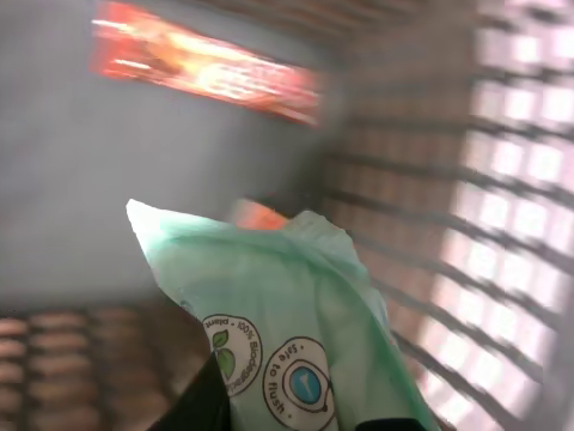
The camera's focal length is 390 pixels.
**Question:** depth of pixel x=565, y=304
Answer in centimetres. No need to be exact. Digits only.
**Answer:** 23

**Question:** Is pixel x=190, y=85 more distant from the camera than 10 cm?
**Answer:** Yes.

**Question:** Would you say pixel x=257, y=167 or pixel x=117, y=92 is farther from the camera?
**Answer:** pixel x=257, y=167

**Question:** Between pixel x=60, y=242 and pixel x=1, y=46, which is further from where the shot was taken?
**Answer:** pixel x=60, y=242

